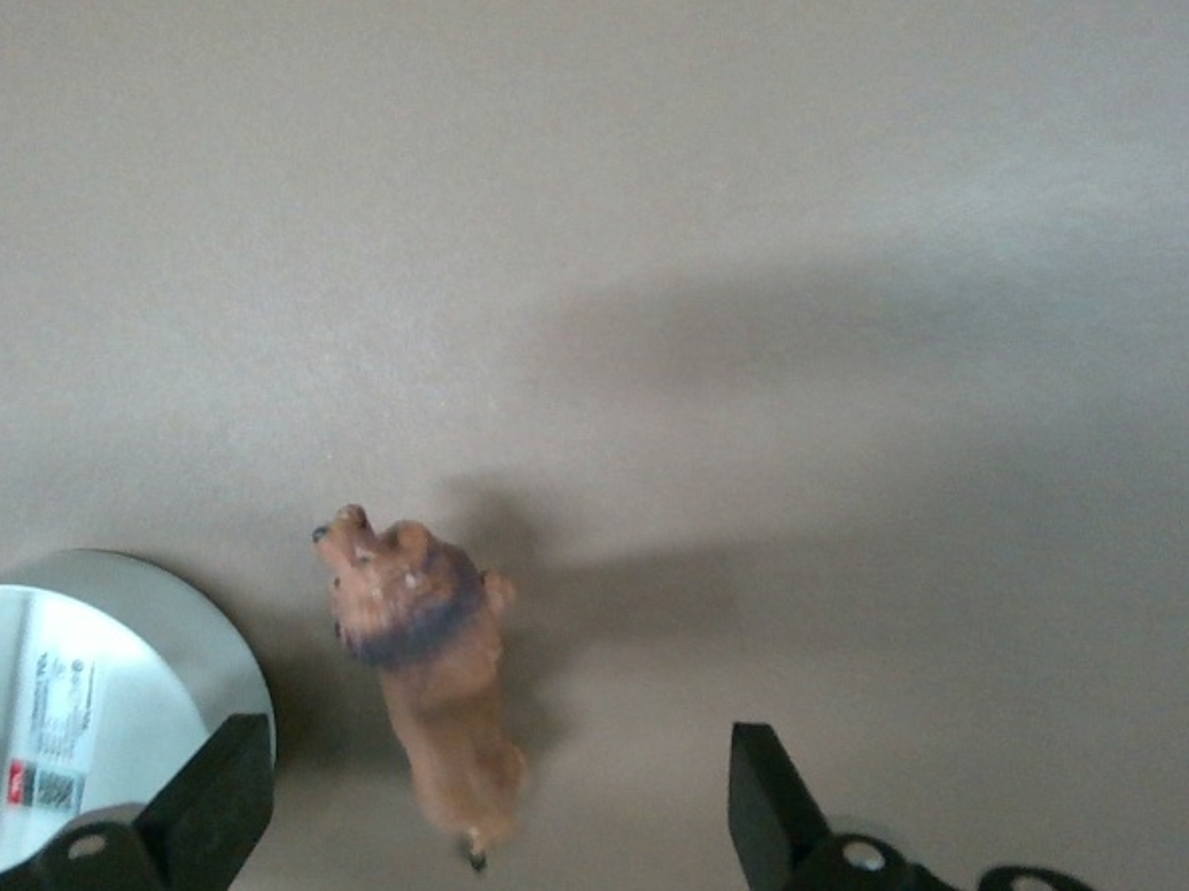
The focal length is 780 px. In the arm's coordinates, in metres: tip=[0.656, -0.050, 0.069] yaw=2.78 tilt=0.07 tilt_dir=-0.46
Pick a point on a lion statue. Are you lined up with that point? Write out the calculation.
Lion statue: pixel (428, 688)
Where the gripper would land: (533, 653)
Gap right in the image ≈ -0.019 m
Gap up in the image ≈ 0.011 m (as if seen from straight overhead; perspective puts the point's pixel below the landing spot)
Image right, in the arm's axes = (cos(yaw), sin(yaw)) = (cos(2.78), sin(2.78)) = (-0.935, 0.354)
Image up, in the arm's axes = (-sin(yaw), cos(yaw)) = (-0.354, -0.935)
Move = gap right × image right + gap up × image up = -0.019 × (-0.935, 0.354) + 0.011 × (-0.354, -0.935) = (0.014, -0.017) m
Target = tip + move = (0.656, -0.050) + (0.014, -0.017) = (0.670, -0.067) m
Length of the move = √(0.014² + (-0.017)²) = 0.022 m
Lined up (within 0.02 m)? 0.022 ≥ 0.02, so no
